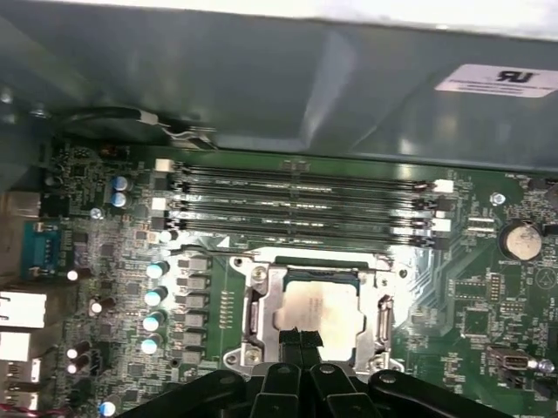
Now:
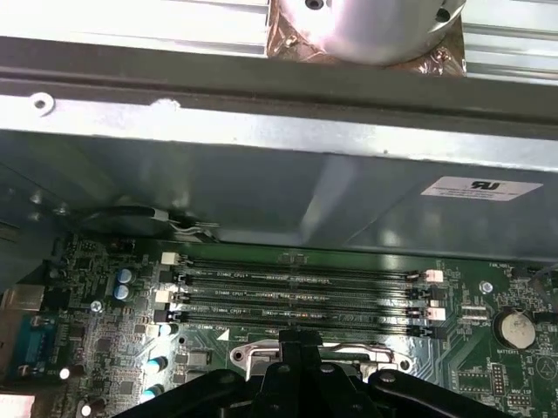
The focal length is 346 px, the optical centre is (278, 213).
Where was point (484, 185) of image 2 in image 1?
[513, 75]
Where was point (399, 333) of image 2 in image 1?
[401, 243]
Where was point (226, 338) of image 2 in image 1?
[226, 245]
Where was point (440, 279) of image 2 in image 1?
[450, 190]
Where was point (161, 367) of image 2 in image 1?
[164, 271]
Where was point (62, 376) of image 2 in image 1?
[70, 278]
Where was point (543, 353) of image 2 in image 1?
[546, 264]
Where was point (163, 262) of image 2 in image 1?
[157, 169]
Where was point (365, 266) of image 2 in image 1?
[371, 174]
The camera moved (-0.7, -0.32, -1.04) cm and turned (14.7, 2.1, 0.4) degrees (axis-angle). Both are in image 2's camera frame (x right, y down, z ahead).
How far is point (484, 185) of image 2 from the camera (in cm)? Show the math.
In image 1: (513, 75)
Lens distortion: small
Without the rotation = (513, 75) rotated by (-14.7, -2.1, -0.4) degrees = (480, 171)
Disparity in y = 171 - 185 = -14 px
Pixels from centre = 171 - 213 = -42 px
Depth = (focal length * move down - pixels from centre * move ahead) / disparity = (346 * (-0.32) - (-42) * (-1.04)) / (-14) = (-110.72 - 43.68) / (-14) = -154.4 / (-14) = 11.0 cm
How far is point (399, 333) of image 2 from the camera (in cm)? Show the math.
In image 1: (401, 243)
Lens distortion: small
Without the rotation = (401, 243) rotated by (-14.7, -2.1, -0.4) degrees = (394, 335)
Disparity in x = 394 - 399 = -5 px, too small to triangulate
Estimated depth: about 20.2 cm
